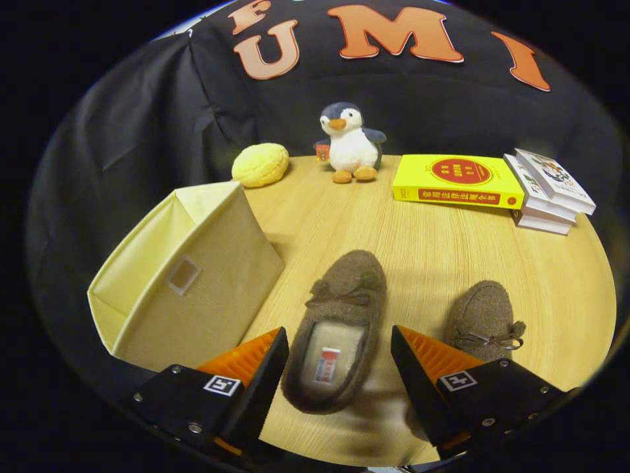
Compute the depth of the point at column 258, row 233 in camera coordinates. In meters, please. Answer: About 0.282 m from the camera.
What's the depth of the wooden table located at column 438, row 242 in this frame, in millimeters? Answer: The wooden table located at column 438, row 242 sits about 307 mm away.
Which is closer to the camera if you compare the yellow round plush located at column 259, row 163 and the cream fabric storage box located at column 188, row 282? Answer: The cream fabric storage box is closer to the camera.
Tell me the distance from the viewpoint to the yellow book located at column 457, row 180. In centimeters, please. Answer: Somewhere near 32.9 cm.
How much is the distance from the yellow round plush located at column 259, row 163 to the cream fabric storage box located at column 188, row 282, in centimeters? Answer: They're about 43.9 cm apart.
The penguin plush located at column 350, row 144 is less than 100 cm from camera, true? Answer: yes
